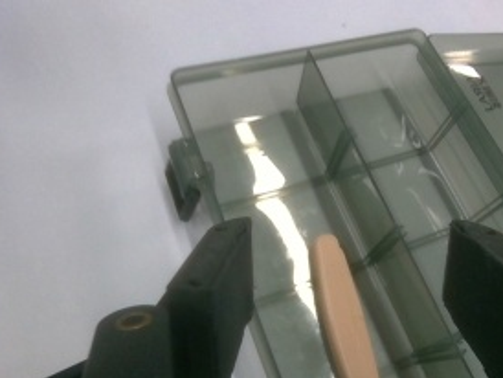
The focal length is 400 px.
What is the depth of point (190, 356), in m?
0.07
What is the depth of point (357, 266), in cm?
19.0
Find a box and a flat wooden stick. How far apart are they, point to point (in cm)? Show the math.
Box: pixel (246, 61), depth ≈ 17.9 cm
Flat wooden stick: pixel (346, 325), depth ≈ 16.9 cm
Offset across the image ≈ 12.4 cm
Depth offset = 17.9 - 16.9 = 1.0 cm
Total distance = √(offset across the image² + depth offset²) = √(12.4² + 1.0²) = 12.4 cm
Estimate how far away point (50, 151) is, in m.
0.19
